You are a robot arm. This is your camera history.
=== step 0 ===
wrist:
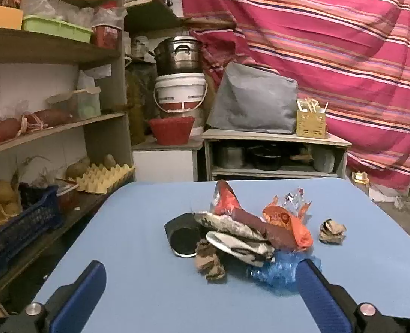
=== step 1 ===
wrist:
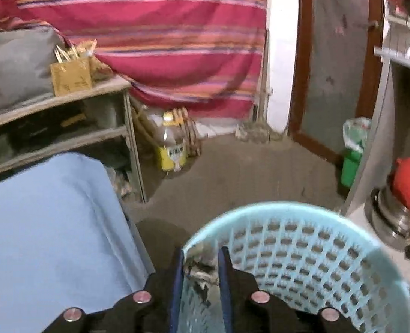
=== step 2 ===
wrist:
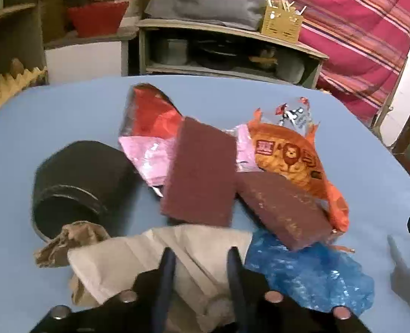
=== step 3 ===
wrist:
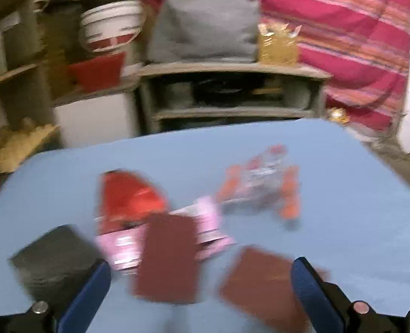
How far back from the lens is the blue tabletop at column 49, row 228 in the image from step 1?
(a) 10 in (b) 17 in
(a)
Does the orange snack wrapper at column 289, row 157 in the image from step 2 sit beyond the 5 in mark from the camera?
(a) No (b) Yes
(b)
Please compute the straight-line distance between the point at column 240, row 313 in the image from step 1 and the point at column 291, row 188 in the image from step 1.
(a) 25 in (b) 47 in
(b)
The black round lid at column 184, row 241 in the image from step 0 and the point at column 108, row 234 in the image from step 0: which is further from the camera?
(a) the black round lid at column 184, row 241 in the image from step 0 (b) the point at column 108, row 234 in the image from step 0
(b)
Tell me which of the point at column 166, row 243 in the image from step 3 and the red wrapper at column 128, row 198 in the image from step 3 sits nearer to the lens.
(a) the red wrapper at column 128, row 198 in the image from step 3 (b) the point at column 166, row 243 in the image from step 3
(b)
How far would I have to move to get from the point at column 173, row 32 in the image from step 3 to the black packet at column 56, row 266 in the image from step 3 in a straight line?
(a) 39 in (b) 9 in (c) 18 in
(a)
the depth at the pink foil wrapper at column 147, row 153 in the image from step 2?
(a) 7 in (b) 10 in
(a)
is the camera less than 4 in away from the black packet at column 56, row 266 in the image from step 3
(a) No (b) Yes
(a)
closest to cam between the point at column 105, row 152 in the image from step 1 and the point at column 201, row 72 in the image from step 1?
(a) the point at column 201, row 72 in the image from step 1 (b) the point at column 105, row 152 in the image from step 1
(b)
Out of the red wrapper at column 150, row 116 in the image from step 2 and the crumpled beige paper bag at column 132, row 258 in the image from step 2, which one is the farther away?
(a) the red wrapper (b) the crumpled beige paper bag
(a)
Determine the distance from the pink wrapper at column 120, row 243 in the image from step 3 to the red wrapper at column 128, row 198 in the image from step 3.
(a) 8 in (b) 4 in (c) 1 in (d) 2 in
(d)
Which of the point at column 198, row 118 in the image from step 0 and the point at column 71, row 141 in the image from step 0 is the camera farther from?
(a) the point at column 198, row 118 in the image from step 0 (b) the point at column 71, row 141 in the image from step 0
(a)
